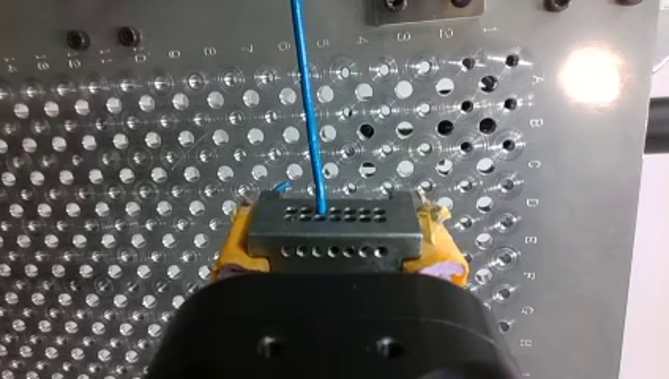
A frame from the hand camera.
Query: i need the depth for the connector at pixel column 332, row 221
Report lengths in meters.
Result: About 0.123 meters
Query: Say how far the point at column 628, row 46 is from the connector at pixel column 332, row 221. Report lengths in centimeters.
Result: About 18.5 centimeters
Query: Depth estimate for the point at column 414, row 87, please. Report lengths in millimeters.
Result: About 240 millimeters
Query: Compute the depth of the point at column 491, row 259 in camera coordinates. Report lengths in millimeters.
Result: About 258 millimeters
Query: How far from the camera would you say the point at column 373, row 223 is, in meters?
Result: About 0.122 meters
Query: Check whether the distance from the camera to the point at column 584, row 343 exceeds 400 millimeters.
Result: No
